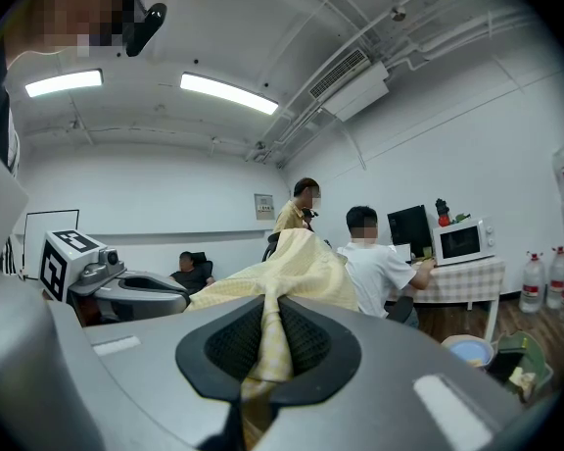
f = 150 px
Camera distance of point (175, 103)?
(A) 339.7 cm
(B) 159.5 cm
B
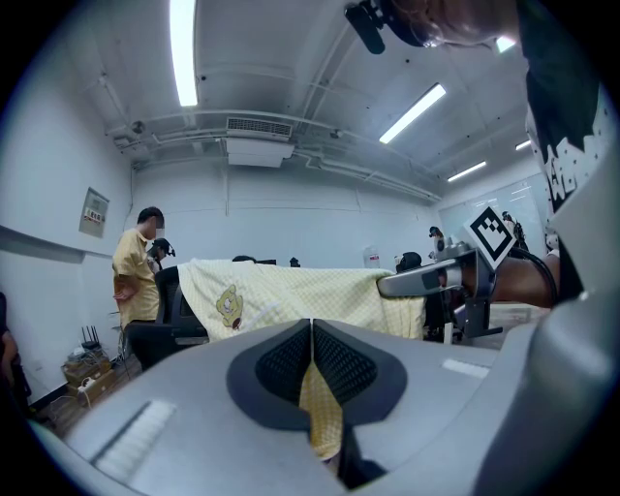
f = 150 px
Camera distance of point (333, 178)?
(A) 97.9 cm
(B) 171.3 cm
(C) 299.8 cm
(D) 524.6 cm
C
